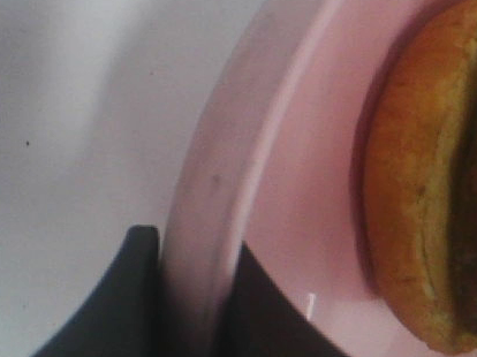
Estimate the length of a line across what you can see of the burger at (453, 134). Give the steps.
Real span: about 9.1 cm
Endpoints: (453, 6), (453, 354)
Apparent span = 354 - 6 = 348 px
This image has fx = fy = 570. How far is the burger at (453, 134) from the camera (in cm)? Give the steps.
Depth = focal length * real span / apparent span = 570 * 9.1 / 348 = 14.9 cm
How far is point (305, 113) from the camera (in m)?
0.14
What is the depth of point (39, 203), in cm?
15.8
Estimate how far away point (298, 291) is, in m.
0.14
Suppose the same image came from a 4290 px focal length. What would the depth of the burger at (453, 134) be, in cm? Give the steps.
Depth = focal length * real span / apparent span = 4290 * 9.1 / 348 = 112.2 cm
